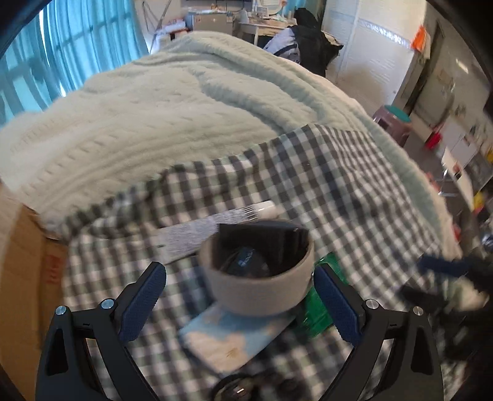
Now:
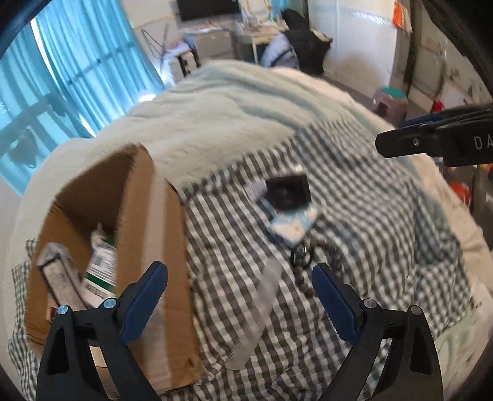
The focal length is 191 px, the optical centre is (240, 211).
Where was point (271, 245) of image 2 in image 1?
[183, 361]
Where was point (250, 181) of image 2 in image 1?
[170, 221]
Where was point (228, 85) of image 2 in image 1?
[199, 59]
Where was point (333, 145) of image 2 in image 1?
[341, 171]
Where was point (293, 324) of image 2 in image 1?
out of view
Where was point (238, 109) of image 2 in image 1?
[197, 89]
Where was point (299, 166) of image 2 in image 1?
[270, 202]
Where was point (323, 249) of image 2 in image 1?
[277, 387]
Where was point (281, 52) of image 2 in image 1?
[283, 47]
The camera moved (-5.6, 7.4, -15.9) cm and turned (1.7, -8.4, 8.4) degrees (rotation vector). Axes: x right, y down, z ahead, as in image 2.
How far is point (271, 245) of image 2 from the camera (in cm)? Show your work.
Match in image 1: (183, 361)
Lens distortion: too large to triangulate
Depth ≈ 26.7 cm
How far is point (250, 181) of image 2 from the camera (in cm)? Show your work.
Match in image 1: (170, 221)
Lens distortion: small
Without the rotation = (170, 221) rotated by (-1.7, 8.4, -8.4) degrees = (203, 234)
Parallax in y = 234 - 181 = 53 px
Pixels from centre = 234 - 211 = 23 px
Depth = (focal length × move down - pixels from centre × move ahead) / parallax = (191 × 7.4 - 23 × (-15.9)) / 53 = (1413.4 - (-365.7)) / 53 = 1779.1 / 53 = 33.6 cm
